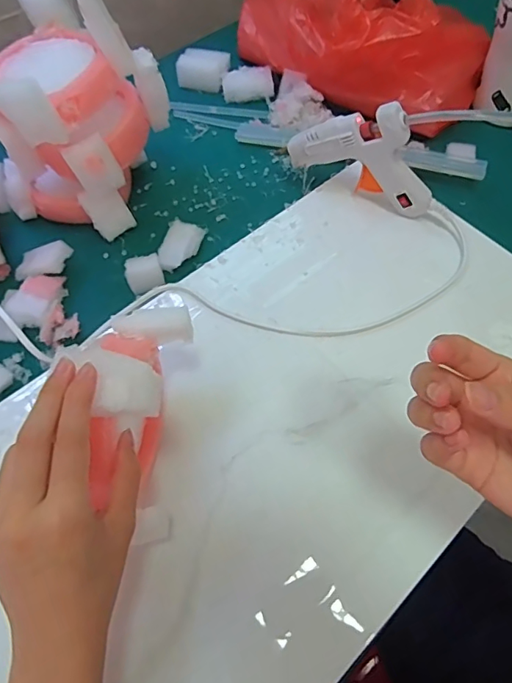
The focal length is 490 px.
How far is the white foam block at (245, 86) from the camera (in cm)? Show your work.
Edges: (221, 84), (274, 84)
Real size ≈ 6.3 cm
Size in pixels = 274 − 221 = 53 px
Distance from the camera = focal length × real size / size in pixels = 490 × 6.3 / 53 = 58.2 cm
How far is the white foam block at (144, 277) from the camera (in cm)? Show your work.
Edges: (129, 258), (142, 295)
Real size ≈ 3.4 cm
Size in pixels = √((142 − 129)² + (295 − 258)²) = 39 px
Distance from the camera = focal length × real size / size in pixels = 490 × 3.4 / 39 = 42.7 cm
